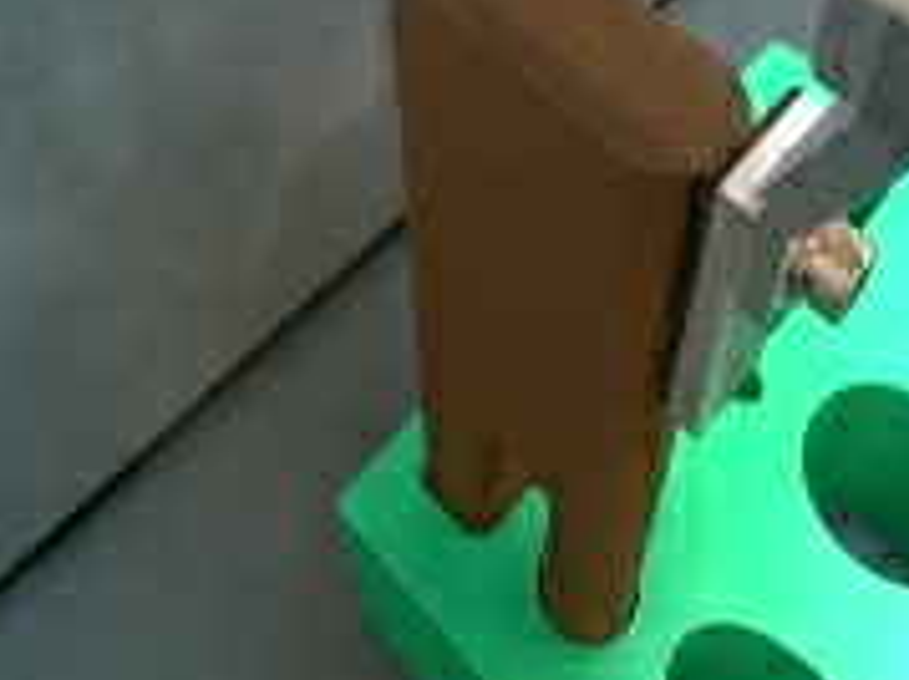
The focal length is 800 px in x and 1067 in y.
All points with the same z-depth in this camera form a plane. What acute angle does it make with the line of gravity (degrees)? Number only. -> 46
